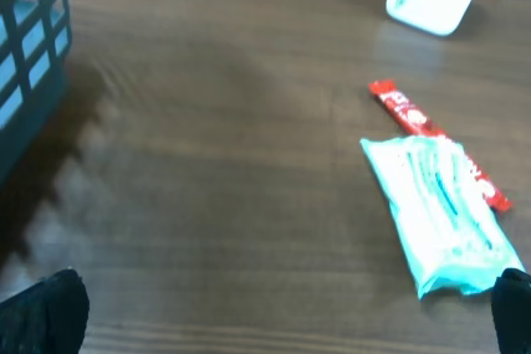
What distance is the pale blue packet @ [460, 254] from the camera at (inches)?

Its depth is about 9.7in.

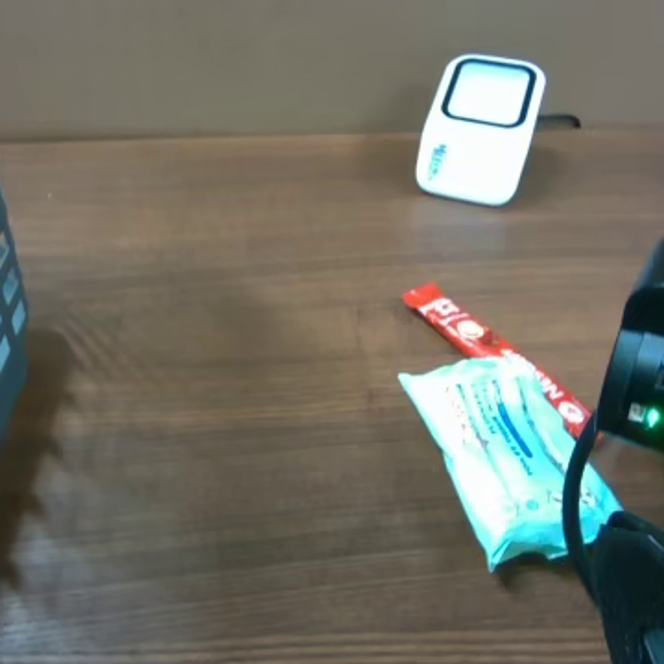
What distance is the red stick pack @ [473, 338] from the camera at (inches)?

Its depth is about 15.5in.

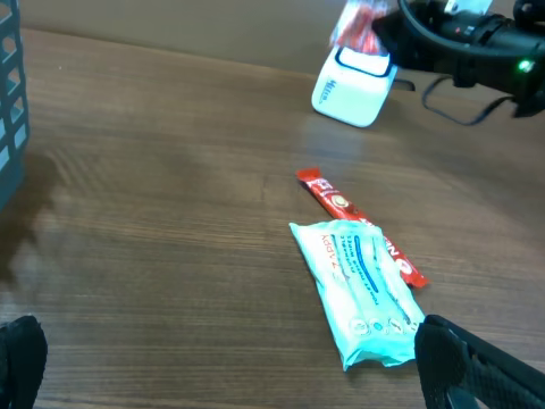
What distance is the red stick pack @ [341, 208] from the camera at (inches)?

Its depth is about 13.8in.

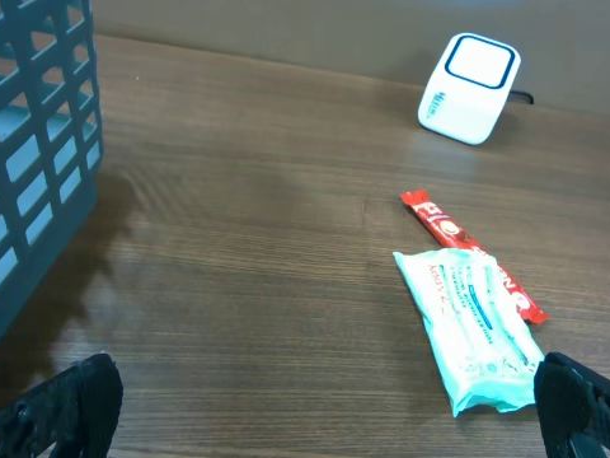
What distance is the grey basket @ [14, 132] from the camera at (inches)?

Its depth is about 7.5in.

